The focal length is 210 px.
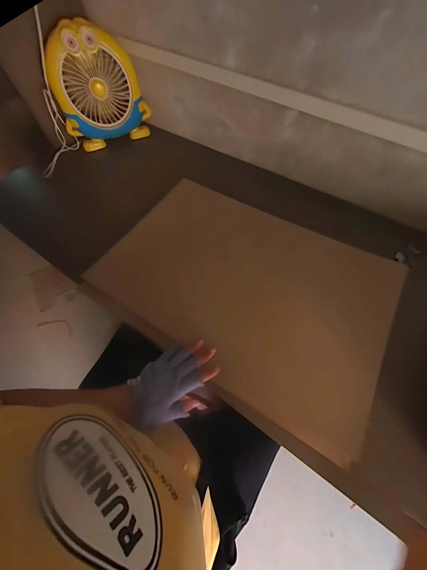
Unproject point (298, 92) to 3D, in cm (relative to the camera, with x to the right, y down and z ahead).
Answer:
(19.2, -43.5, 48.6)

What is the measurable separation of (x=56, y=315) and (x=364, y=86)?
1606 millimetres

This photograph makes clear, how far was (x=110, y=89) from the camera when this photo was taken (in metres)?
0.768

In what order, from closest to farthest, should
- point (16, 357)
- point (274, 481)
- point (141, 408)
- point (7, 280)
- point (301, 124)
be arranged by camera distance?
point (141, 408), point (301, 124), point (274, 481), point (16, 357), point (7, 280)

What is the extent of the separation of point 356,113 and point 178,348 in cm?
61.6

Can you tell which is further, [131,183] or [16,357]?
[16,357]

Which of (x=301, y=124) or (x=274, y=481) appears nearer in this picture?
(x=301, y=124)

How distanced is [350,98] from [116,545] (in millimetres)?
743

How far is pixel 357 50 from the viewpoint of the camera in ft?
1.333

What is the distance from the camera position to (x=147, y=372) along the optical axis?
0.367 m

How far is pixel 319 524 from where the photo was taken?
0.848 m

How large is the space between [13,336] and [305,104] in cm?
170.0

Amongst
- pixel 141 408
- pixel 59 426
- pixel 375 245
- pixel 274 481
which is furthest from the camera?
pixel 274 481

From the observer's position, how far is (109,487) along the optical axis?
0.612 ft

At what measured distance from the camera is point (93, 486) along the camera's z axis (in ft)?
0.600

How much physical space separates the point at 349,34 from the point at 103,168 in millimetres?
822

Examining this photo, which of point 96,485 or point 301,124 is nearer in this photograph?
point 96,485

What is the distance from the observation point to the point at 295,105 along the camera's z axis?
1.672 ft

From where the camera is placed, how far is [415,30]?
35.7 centimetres

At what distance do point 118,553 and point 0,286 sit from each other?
6.390 ft

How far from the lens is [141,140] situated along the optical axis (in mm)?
828

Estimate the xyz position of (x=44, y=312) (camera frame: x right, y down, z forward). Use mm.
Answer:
(-1011, 167, 1287)

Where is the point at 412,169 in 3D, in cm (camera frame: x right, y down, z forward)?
(45.2, -26.1, 48.7)
